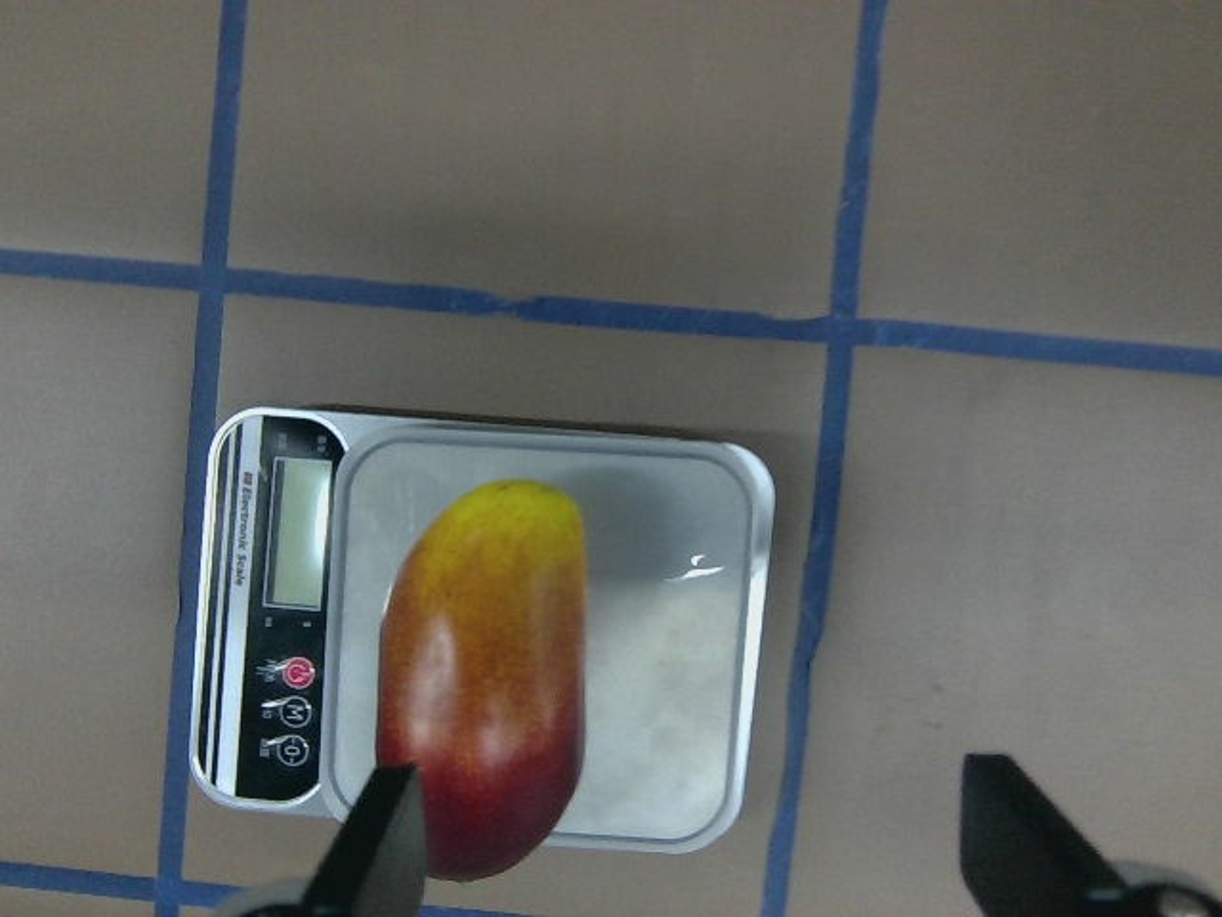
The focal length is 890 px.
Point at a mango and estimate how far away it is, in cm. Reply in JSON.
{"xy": [482, 663], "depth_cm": 24.9}
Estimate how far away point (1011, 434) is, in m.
0.34
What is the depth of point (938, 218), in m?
0.34
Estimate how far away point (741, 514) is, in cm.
31.4
